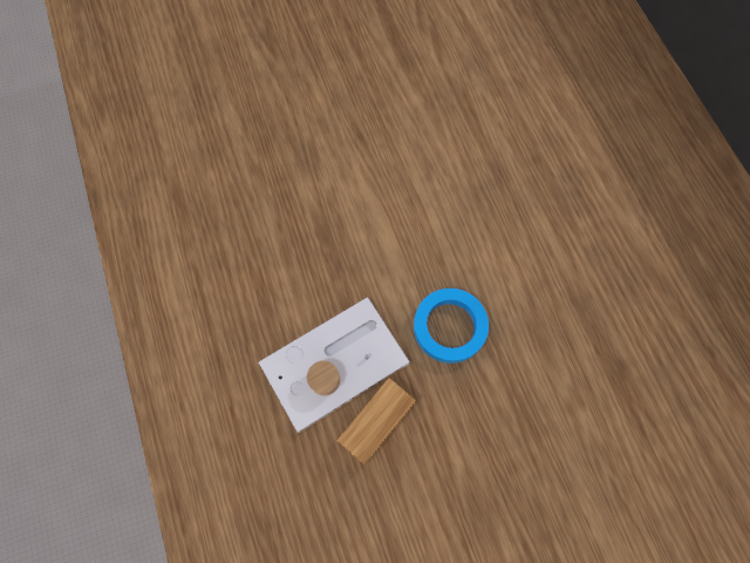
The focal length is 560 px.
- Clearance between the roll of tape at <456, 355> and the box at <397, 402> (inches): 3 in
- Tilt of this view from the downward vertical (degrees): 19 deg
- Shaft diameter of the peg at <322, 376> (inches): 2 in
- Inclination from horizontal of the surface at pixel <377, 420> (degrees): 0 deg
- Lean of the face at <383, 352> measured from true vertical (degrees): 90 deg
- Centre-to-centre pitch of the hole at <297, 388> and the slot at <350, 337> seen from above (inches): 4 in
